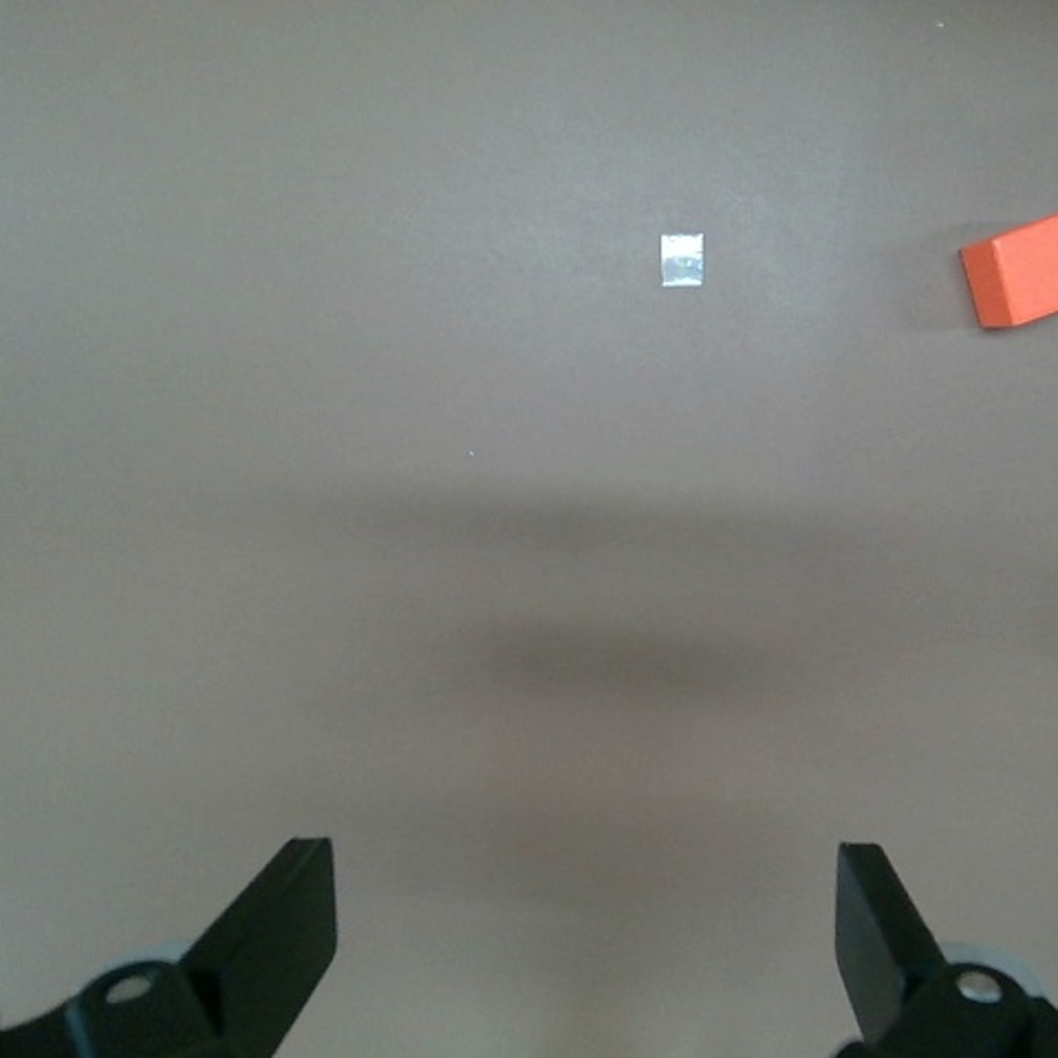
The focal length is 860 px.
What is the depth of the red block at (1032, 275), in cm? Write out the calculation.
Real span ≈ 5.0 cm
Edges: (1017, 227), (1046, 315)
Apparent span = √((1046 − 1017)² + (315 − 227)²) = 93 px
Distance from the camera = focal length × real span ÷ apparent span = 860 × 5.0 ÷ 93 = 46.2 cm
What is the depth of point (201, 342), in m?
0.516
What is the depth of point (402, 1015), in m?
0.622
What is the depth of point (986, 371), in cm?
51.9
